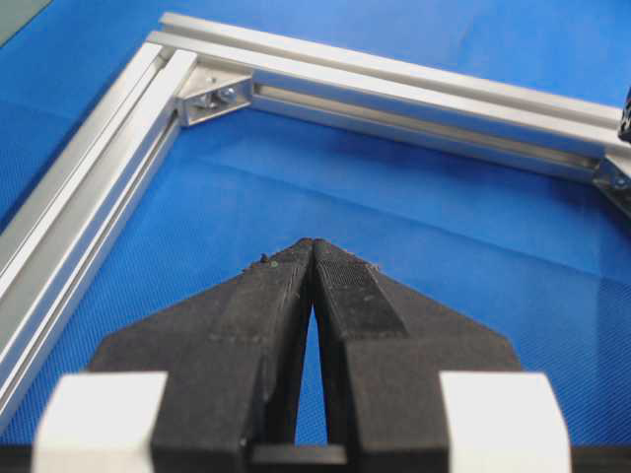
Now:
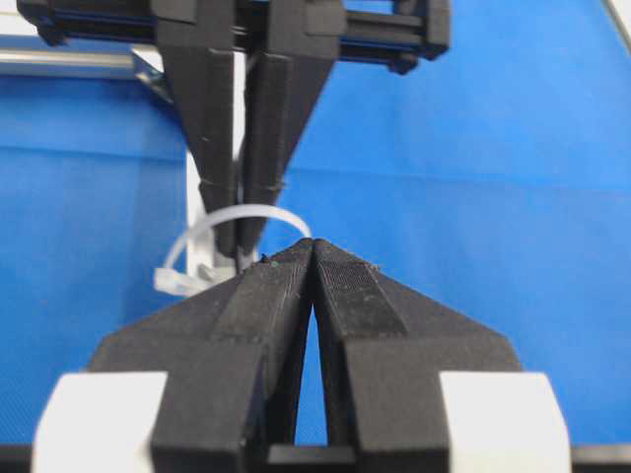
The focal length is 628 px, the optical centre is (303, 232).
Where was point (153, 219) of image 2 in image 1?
[622, 358]
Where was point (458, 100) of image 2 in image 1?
out of view
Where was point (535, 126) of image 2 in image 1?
out of view
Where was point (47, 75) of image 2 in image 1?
[492, 160]
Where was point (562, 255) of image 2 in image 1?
out of view
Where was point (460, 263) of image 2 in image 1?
out of view
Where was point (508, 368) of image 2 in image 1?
on the gripper
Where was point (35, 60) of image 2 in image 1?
[487, 143]
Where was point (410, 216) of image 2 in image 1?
out of view
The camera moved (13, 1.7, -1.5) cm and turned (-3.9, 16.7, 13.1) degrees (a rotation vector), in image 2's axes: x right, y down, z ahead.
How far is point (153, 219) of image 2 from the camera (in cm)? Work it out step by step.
In image 1: (622, 358)
Lens distortion: small
With the camera's turn undone = (622, 358) rotated by (3.9, -16.7, -13.1) degrees = (429, 256)
Parallax in x = 429 − 153 = 276 px
Pixels from centre = 429 − 303 = 126 px
Depth = (focal length × move right − pixels from centre × move ahead) / parallax = (628 × 13 − 126 × (-1.5)) / 276 = (8164 − (-189)) / 276 = 8353 / 276 = 30.3 cm
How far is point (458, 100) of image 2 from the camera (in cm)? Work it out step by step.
In image 1: out of view, so can't triangulate
Estimated depth ≈ 39.2 cm
